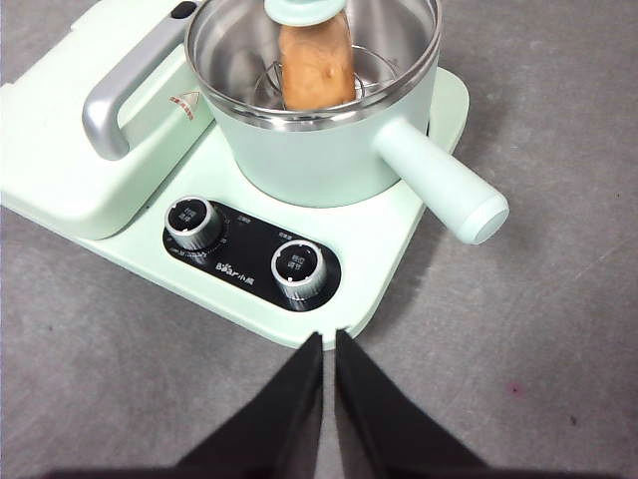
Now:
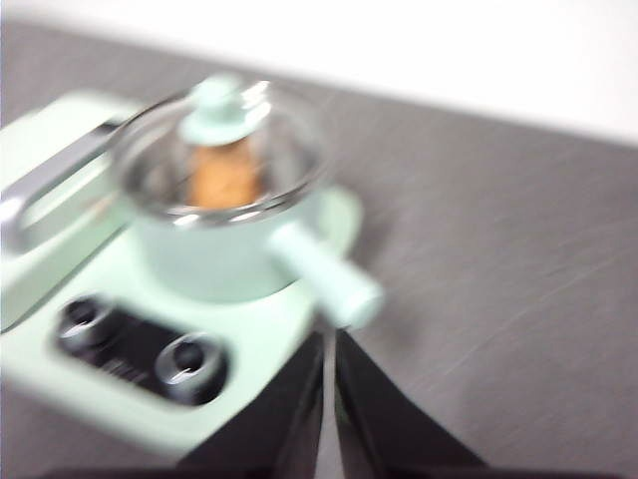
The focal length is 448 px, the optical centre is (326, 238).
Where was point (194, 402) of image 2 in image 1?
[302, 308]
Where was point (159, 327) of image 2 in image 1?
[261, 233]
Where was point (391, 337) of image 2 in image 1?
[504, 240]
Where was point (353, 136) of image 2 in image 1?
out of view
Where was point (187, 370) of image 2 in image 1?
[291, 280]
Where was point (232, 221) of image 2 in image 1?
[328, 121]
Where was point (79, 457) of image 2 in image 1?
[197, 349]
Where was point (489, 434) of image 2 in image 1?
[616, 349]
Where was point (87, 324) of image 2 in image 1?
[189, 231]
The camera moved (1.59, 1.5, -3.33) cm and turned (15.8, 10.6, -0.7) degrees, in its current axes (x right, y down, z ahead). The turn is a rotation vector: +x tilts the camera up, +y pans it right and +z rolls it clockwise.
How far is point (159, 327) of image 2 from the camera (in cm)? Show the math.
In image 1: (261, 233)
Lens distortion: small
Without the rotation = (261, 233) rotated by (-15.8, -10.6, 0.7) degrees = (168, 361)
Parallax in y = 361 − 327 = 34 px
Pixels from centre = 361 − 238 = 123 px
Depth = (focal length × move down − pixels from centre × move ahead) / parallax = (448 × 1.5 − 123 × (-3.33)) / 34 = (672 − (-409.59)) / 34 = 1081.59 / 34 = 31.8 cm
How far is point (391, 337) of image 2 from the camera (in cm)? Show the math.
In image 1: (504, 240)
Lens distortion: small
Without the rotation = (504, 240) rotated by (-15.8, -10.6, 0.7) degrees = (417, 365)
Parallax in y = 365 − 337 = 28 px
Pixels from centre = 365 − 238 = 127 px
Depth = (focal length × move down − pixels from centre × move ahead) / parallax = (448 × 1.5 − 127 × (-3.33)) / 28 = (672 − (-422.91)) / 28 = 1094.91 / 28 = 39.1 cm
